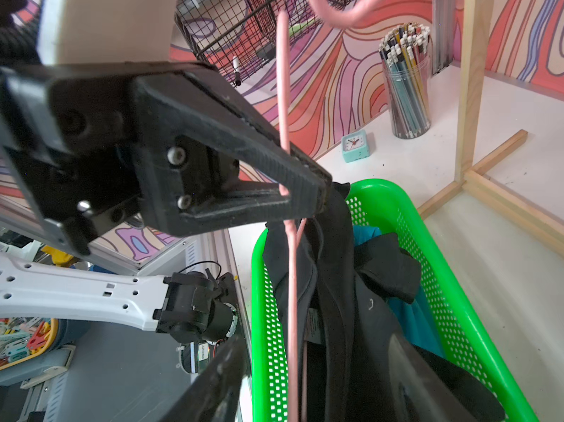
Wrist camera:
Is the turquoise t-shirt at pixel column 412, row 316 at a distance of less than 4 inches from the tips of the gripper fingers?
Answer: No
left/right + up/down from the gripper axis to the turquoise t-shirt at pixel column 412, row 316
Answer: 4.4 inches right and 6.0 inches down
